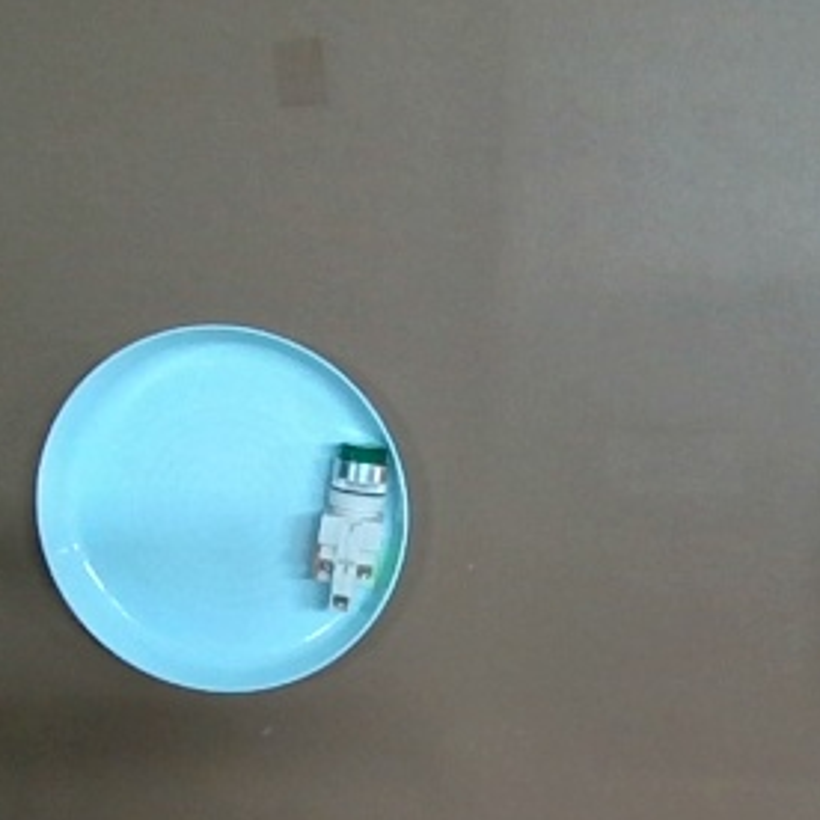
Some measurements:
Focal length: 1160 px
Prompt: Hey, how wide's the light blue plate?
Response: 185 millimetres

Prompt: Camera distance of the light blue plate?
Response: 580 millimetres

